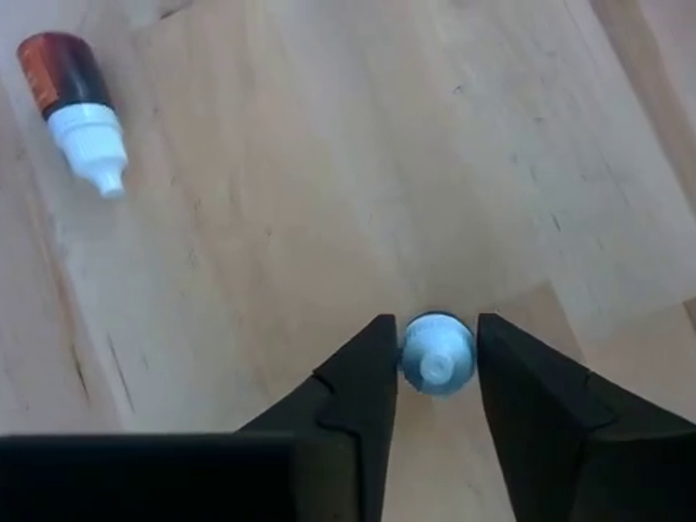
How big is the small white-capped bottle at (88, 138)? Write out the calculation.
Real size ≈ 5.1 cm
Endpoints: (46, 32), (112, 197)
Apparent size = √((112 - 46)² + (197 - 32)²) = 178 px
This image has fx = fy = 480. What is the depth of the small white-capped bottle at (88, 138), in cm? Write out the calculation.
Depth = focal length · real size / apparent size = 480 · 5.1 / 178 = 13.8 cm
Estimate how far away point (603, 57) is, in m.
0.135
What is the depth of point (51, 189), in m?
0.150
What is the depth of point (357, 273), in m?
0.138
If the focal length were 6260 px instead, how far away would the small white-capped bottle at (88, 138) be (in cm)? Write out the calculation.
Depth = focal length · real size / apparent size = 6260 · 5.1 / 178 = 179.4 cm
